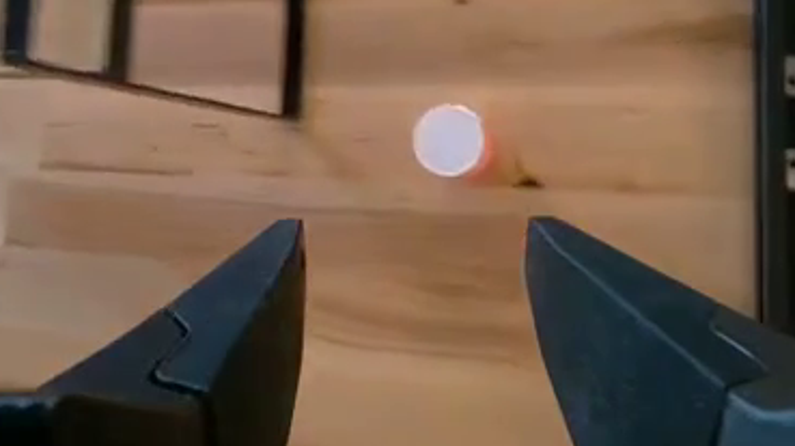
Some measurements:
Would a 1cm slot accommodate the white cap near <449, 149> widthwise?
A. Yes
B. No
B.

